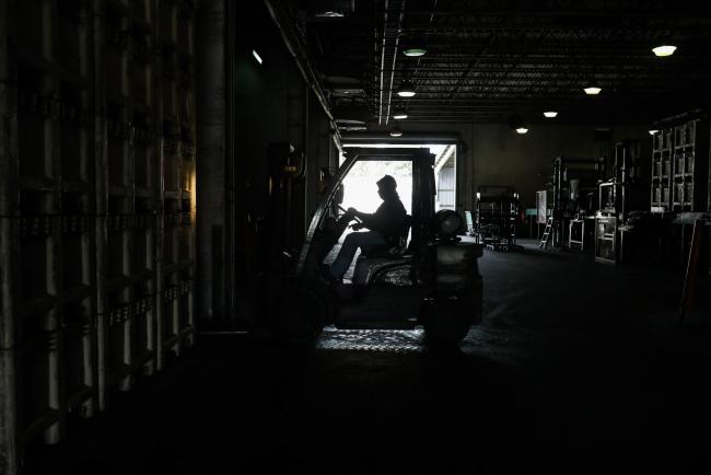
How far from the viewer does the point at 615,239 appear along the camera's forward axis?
16.6 meters

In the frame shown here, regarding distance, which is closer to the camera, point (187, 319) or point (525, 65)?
point (187, 319)

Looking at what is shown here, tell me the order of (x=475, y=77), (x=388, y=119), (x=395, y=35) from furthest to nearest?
1. (x=388, y=119)
2. (x=475, y=77)
3. (x=395, y=35)

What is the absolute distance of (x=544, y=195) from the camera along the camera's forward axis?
1013 inches

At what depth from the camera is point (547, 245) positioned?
24188 mm

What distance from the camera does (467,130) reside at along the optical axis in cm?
3048

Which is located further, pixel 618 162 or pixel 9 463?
pixel 618 162

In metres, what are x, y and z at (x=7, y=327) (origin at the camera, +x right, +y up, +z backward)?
(-1.81, -0.47, -3.21)

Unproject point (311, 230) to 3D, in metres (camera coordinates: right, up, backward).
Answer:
(-0.49, 0.08, -6.82)

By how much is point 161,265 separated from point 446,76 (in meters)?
18.2

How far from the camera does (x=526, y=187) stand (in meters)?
30.5

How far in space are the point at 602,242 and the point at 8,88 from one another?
16.9m

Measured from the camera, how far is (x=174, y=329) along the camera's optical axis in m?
5.92

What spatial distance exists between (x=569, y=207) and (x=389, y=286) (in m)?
17.4

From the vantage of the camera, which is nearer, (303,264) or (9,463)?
(9,463)

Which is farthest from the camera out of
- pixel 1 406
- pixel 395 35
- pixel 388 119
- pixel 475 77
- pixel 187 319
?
pixel 388 119

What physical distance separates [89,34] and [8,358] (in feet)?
7.01

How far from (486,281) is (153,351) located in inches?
328

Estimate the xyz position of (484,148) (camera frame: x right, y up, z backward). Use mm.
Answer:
(6292, 4365, -30359)

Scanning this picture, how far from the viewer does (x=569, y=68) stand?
815 inches

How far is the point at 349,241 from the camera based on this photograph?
7109 millimetres

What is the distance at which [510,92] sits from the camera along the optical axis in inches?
963

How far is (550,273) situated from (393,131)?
1508 centimetres
